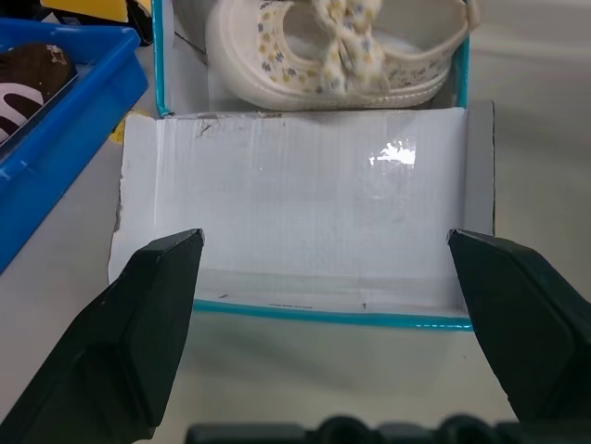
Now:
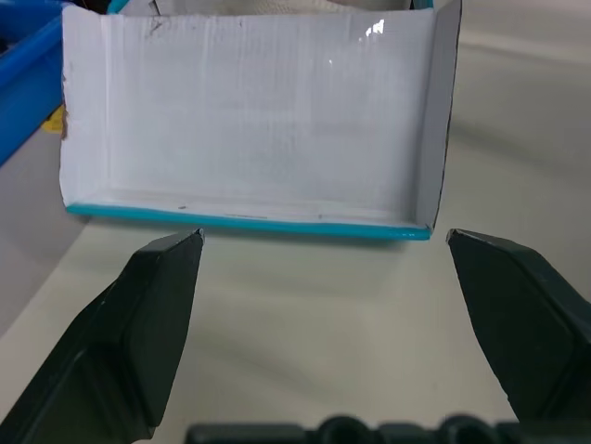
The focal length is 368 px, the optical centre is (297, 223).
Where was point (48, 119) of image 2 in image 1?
[113, 131]
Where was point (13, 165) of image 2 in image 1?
[85, 173]
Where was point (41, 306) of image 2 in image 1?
hidden
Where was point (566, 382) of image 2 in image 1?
on the gripper
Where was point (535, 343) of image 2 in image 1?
on the gripper
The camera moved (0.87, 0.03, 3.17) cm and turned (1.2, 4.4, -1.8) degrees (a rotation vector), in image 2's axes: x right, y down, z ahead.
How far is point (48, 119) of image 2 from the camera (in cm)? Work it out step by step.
In image 1: (113, 131)
Lens distortion: small
Corrected for the turn = (113, 131) rotated by (-1.2, -4.4, 1.8) degrees = (80, 129)
Shift in x = 80 − 48 = 32 px
Pixels from centre = 80 − 297 = -217 px
Depth = (focal length × move right − pixels from centre × move ahead) ÷ shift = (368 × 0.87 − (-217) × 3.17) ÷ 32 = (320.16 − (-687.89)) ÷ 32 = 1008.05 ÷ 32 = 31.5 cm
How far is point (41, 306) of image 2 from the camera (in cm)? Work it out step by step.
In image 1: hidden, so can't triangulate
Depth ≈ 23.4 cm
